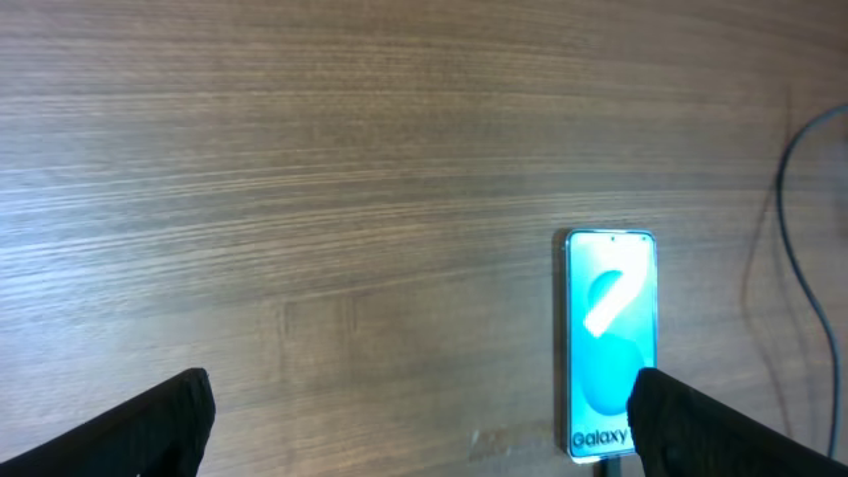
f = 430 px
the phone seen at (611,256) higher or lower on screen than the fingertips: Higher.
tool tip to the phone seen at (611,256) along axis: 0.179 meters.
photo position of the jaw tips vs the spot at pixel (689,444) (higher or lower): Higher.
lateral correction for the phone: Right.
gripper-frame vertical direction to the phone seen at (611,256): Down.
